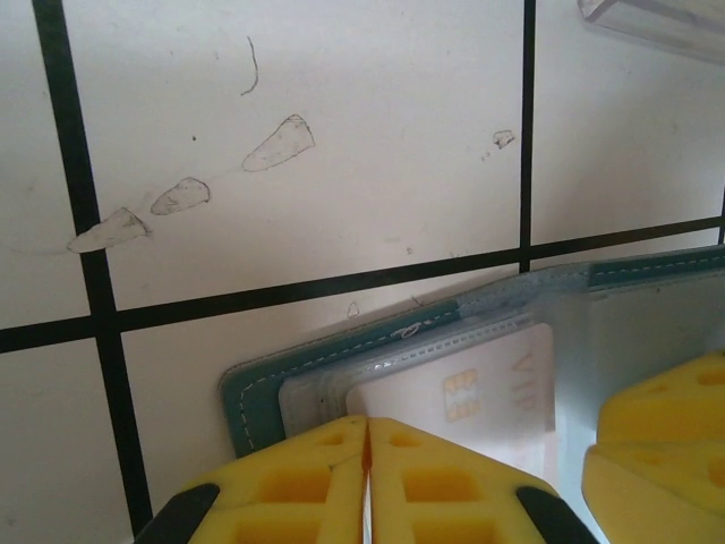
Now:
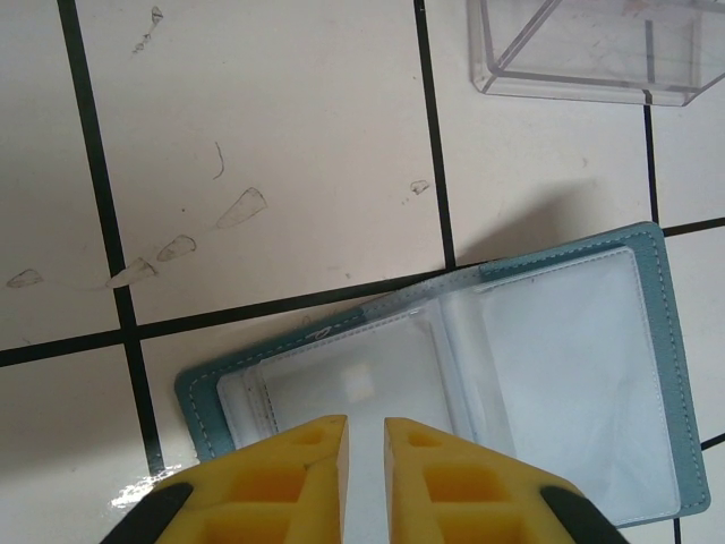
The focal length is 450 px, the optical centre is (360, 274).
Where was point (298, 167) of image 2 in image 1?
[360, 92]
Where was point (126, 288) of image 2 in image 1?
[100, 253]
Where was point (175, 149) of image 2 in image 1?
[185, 38]
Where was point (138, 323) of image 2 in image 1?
[119, 307]
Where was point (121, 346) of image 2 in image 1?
[92, 341]
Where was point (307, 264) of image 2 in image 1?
[360, 232]
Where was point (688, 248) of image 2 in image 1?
out of view
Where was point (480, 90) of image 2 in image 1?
[587, 16]
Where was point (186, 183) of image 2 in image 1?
[200, 96]
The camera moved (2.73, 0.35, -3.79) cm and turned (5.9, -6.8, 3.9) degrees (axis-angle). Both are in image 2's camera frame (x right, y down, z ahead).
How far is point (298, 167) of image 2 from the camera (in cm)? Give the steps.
In image 1: (360, 92)
Lens distortion: small
Without the rotation = (360, 92) rotated by (-5.9, 6.8, -3.9) degrees = (402, 142)
Disparity in x = 402 − 298 = 104 px
Pixels from centre = 402 − 360 = 42 px
Depth = (focal length × move right − pixels from centre × move ahead) ÷ disparity = (450 × 2.73 − 42 × (-3.79)) ÷ 104 = (1228.5 − (-159.18)) ÷ 104 = 1387.68 ÷ 104 = 13.3 cm
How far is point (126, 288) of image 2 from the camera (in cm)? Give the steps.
In image 1: (100, 253)
Lens distortion: small
Without the rotation = (100, 253) rotated by (-5.9, 6.8, -3.9) degrees = (167, 314)
Disparity in x = 167 − 126 = 41 px
Pixels from centre = 167 − 360 = -193 px
Depth = (focal length × move right − pixels from centre × move ahead) ÷ disparity = (450 × 2.73 − (-193) × (-3.79)) ÷ 41 = (1228.5 − 731.47) ÷ 41 = 497.03 ÷ 41 = 12.1 cm
